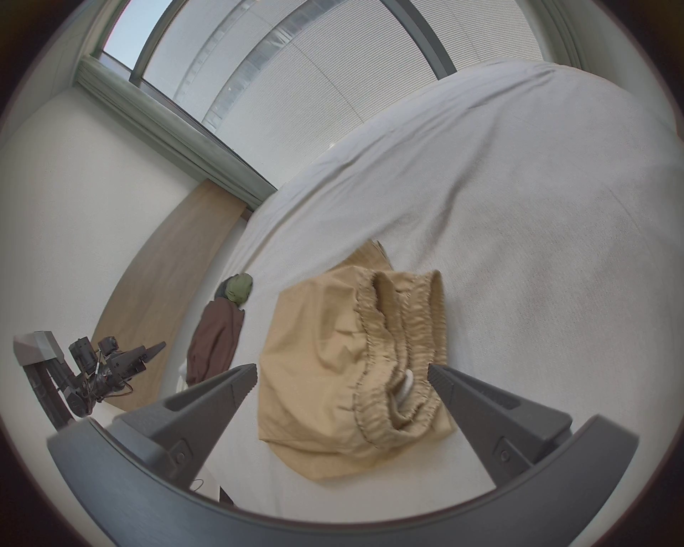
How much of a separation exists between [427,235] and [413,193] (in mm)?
97

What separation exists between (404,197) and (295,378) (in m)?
0.301

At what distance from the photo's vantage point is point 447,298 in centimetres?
16.5

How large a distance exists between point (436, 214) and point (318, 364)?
0.237 meters

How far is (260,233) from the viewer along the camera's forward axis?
807 millimetres

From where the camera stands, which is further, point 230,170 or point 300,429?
point 230,170

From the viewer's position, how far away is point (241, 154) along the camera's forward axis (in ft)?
3.609

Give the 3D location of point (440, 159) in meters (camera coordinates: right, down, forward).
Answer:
(0.176, -0.203, 0.272)

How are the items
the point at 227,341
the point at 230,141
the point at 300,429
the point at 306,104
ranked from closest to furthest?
the point at 300,429
the point at 227,341
the point at 306,104
the point at 230,141

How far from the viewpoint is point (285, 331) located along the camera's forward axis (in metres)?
0.245

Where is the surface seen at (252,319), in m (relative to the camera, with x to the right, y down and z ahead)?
(-0.219, 0.114, 0.424)

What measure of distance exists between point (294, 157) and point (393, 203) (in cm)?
115.8

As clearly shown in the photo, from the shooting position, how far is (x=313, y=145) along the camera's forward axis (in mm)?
1064

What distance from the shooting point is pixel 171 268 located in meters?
0.787

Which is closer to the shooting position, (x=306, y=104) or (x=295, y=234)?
(x=295, y=234)

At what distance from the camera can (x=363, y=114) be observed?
0.895 m

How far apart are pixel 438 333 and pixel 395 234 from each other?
153 millimetres

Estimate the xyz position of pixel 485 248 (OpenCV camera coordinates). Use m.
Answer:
(0.146, -0.025, 0.157)

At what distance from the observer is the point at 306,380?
17.5cm

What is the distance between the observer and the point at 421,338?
0.150 metres

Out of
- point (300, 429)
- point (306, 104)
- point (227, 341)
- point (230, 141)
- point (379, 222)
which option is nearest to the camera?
point (300, 429)

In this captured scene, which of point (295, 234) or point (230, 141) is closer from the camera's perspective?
point (295, 234)

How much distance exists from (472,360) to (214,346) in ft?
1.857
